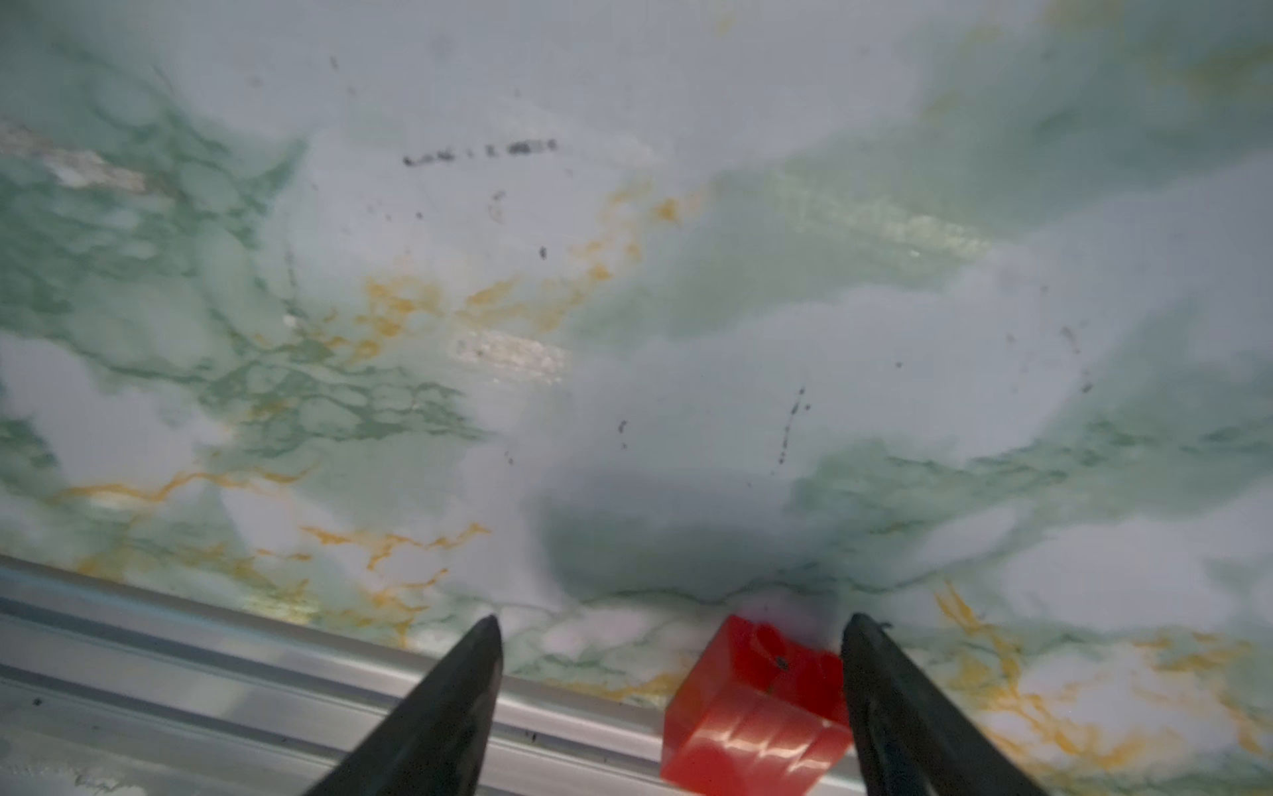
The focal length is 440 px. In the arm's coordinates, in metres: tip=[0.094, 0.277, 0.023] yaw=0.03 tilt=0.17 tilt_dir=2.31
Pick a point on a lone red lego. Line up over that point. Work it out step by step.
Lone red lego: pixel (758, 704)
Where the gripper would land: (671, 596)
Error right in the picture ≈ 0.020 m
Error up in the picture ≈ -0.013 m
Picture right, in the arm's axes = (cos(yaw), sin(yaw)) = (cos(0.03), sin(0.03)) = (1.000, 0.030)
Picture up, in the arm's axes = (-sin(yaw), cos(yaw)) = (-0.030, 1.000)
Move = error right × picture right + error up × picture up = 0.020 × (1.000, 0.030) + (-0.013) × (-0.030, 1.000) = (0.020, -0.012) m
New position = tip + move = (0.094, 0.277) + (0.020, -0.012) = (0.114, 0.265) m
Distance to move = √(0.020² + (-0.012)²) = 0.023 m
Lined up before moving (within 0.02 m)? 0.023 ≥ 0.02, so no
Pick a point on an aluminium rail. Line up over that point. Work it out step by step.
Aluminium rail: pixel (206, 641)
Where the gripper would land: (671, 596)
Error right in the picture ≈ -0.132 m
Error up in the picture ≈ -0.026 m
Picture right, in the arm's axes = (cos(yaw), sin(yaw)) = (cos(0.03), sin(0.03)) = (1.000, 0.030)
Picture up, in the arm's axes = (-sin(yaw), cos(yaw)) = (-0.030, 1.000)
Move = error right × picture right + error up × picture up = -0.132 × (1.000, 0.030) + (-0.026) × (-0.030, 1.000) = (-0.131, -0.030) m
New position = tip + move = (0.094, 0.277) + (-0.131, -0.030) = (-0.037, 0.247) m
Distance to move = √((-0.131)² + (-0.030)²) = 0.134 m
Lined up before moving (within 0.02 m)? 0.134 ≥ 0.02, so no
